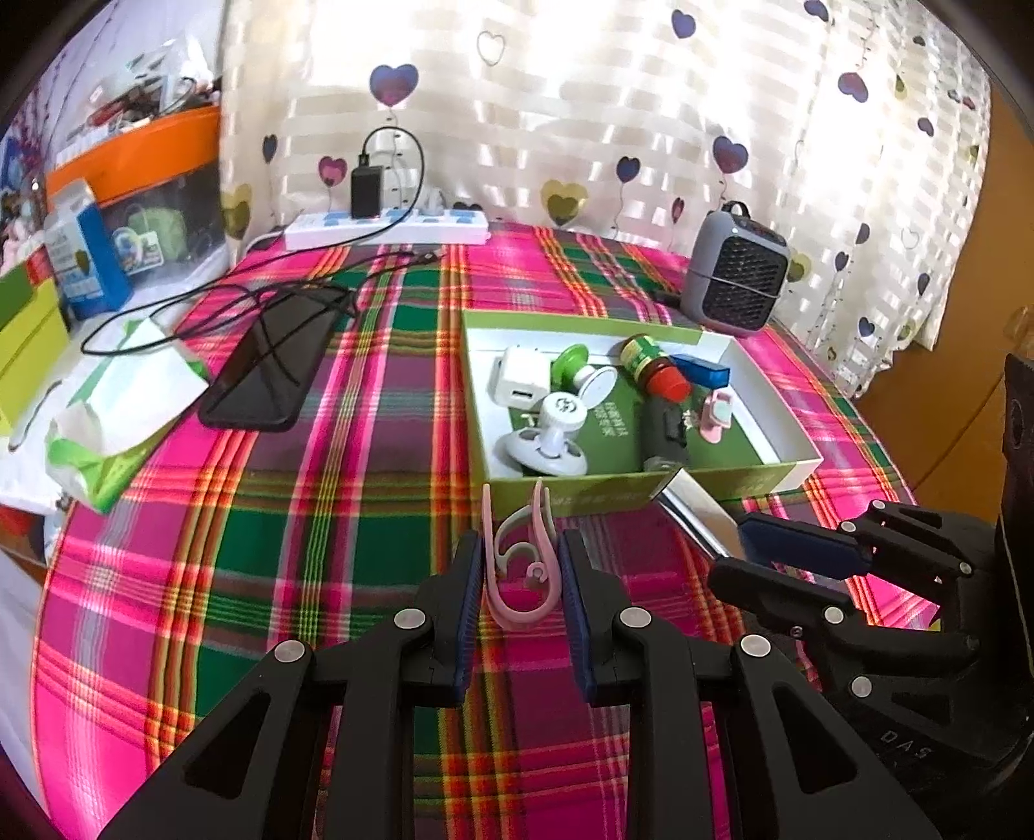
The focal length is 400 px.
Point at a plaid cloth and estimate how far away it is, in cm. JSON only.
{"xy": [311, 517], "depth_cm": 17.9}
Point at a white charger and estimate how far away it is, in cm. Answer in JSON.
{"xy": [519, 385], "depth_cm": 24.0}
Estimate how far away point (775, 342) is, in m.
0.42
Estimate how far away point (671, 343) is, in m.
0.31
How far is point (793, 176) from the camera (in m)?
0.41
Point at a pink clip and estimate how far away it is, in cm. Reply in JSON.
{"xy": [517, 569], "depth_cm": 12.3}
